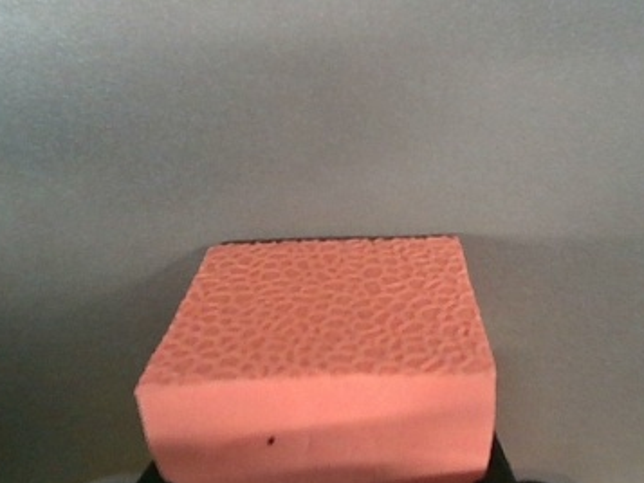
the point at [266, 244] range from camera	17 centimetres.
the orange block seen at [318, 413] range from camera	12 centimetres.
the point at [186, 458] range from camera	12 centimetres.
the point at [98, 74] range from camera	16 centimetres.
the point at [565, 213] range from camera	16 centimetres.
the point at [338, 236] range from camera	17 centimetres.
